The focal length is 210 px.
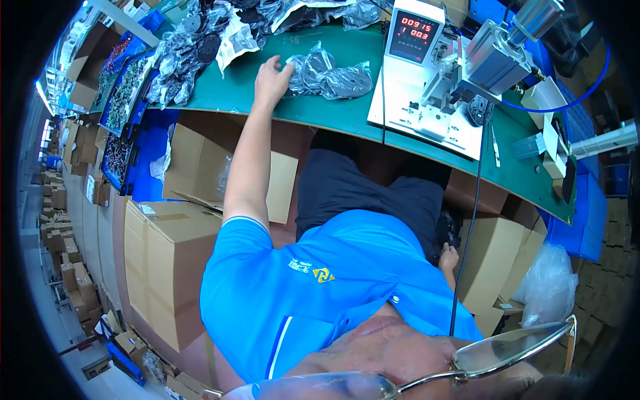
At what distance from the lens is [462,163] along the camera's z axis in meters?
0.442

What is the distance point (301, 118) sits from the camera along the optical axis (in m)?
0.475

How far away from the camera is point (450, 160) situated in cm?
44.3

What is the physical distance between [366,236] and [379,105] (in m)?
0.290

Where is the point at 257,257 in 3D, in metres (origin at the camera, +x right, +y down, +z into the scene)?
(-0.103, 0.082, 0.260)

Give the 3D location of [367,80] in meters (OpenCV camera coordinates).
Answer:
(0.086, -0.293, 0.446)

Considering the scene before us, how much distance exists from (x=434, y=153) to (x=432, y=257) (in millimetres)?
341

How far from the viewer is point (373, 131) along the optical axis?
0.459 metres

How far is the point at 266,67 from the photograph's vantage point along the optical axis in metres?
0.389

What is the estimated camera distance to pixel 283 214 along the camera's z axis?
852 mm

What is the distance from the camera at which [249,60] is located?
495 millimetres

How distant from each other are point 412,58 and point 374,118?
0.205 m

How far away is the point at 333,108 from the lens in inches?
18.27

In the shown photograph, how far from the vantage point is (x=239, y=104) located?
50.0cm

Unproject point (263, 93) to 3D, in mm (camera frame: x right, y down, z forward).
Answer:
(-149, -226, 386)
